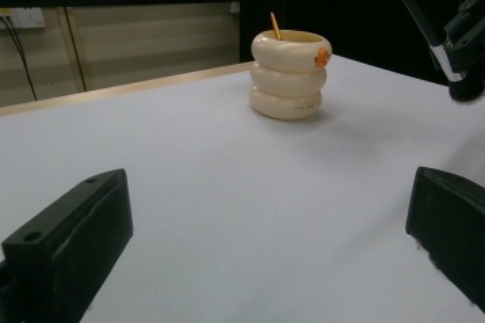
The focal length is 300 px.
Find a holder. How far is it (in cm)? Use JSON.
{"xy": [290, 75], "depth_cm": 35.9}
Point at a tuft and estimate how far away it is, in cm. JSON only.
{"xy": [466, 90], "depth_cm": 24.2}
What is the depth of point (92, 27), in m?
1.322
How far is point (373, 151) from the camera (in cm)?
33.8
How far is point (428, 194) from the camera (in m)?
0.082
